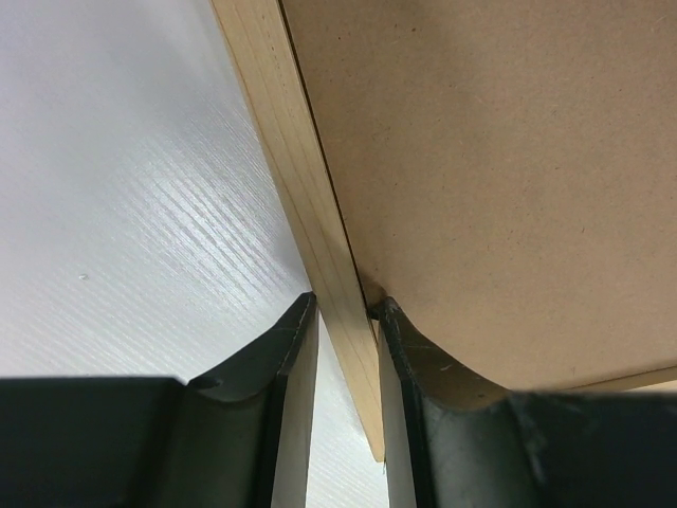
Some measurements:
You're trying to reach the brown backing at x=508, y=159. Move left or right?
That's right.
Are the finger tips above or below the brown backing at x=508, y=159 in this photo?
In the photo, the finger tips are below the brown backing at x=508, y=159.
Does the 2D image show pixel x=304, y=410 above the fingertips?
No.
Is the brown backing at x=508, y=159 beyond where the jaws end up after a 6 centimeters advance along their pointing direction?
No.
